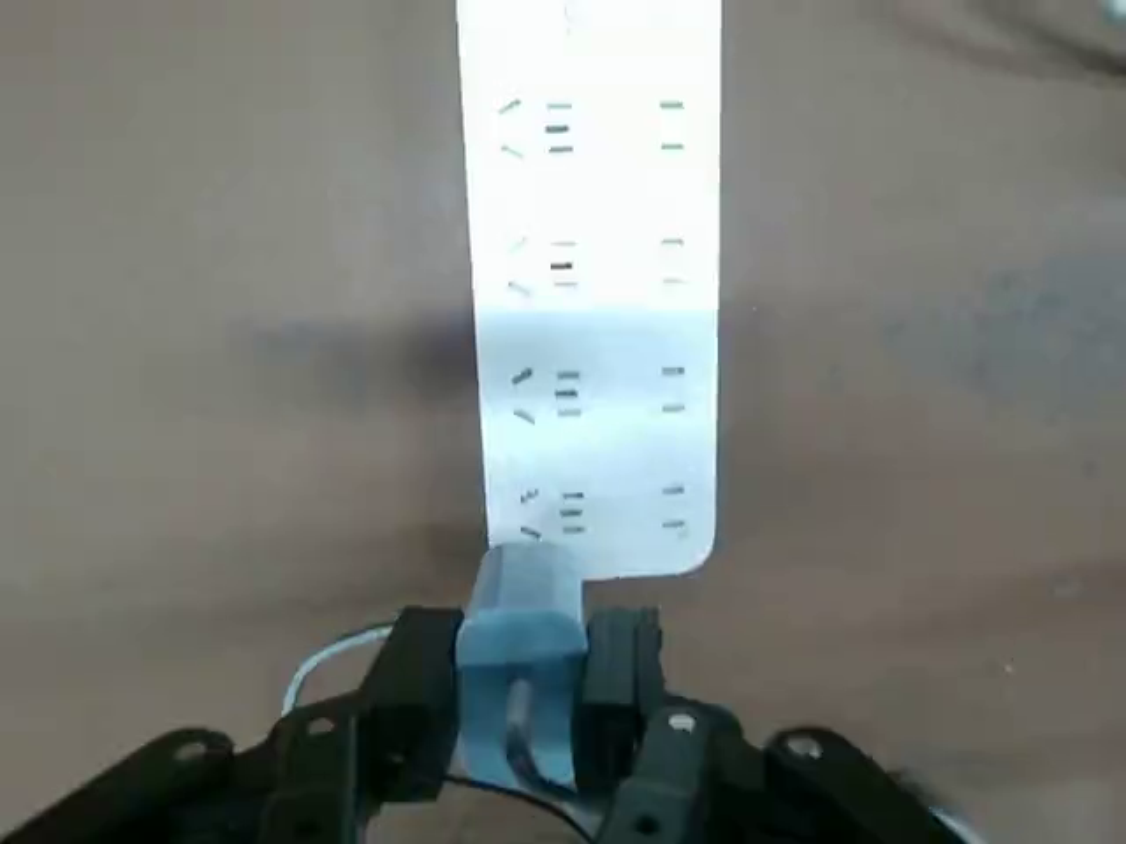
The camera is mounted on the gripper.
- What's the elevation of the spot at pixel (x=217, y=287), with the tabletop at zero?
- It's 0 mm up.
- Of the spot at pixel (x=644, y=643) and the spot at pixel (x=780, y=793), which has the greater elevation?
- The spot at pixel (x=780, y=793) is higher.
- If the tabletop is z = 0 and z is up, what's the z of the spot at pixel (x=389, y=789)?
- Its height is 147 mm.
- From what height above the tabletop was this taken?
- The camera is at 243 mm.
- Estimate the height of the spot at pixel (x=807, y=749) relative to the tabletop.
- It's 162 mm up.
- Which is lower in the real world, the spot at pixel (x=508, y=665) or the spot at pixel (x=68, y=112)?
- It's the spot at pixel (x=68, y=112).
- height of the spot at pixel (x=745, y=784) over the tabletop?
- It's 163 mm up.
